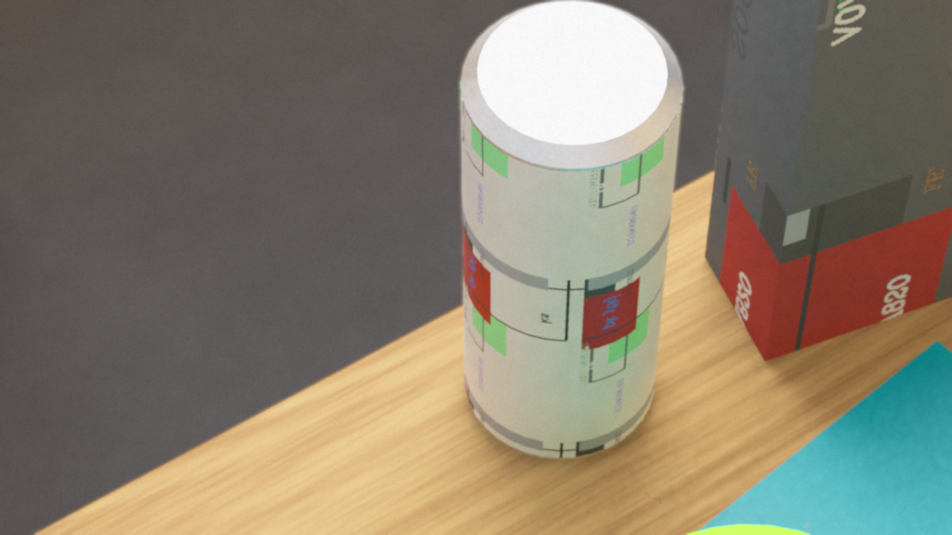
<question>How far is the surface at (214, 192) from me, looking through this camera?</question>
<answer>1.9 m.</answer>
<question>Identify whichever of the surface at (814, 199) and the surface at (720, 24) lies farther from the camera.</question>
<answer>The surface at (720, 24).</answer>
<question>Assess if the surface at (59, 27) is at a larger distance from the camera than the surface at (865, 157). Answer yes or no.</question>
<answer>Yes.</answer>
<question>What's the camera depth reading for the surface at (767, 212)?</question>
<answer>0.7 m.</answer>
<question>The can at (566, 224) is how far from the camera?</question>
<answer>0.6 m.</answer>
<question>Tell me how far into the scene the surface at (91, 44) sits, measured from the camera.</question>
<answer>2.0 m.</answer>
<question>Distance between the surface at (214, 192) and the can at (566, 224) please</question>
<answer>1.3 m.</answer>
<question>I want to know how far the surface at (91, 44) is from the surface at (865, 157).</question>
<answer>1.4 m.</answer>
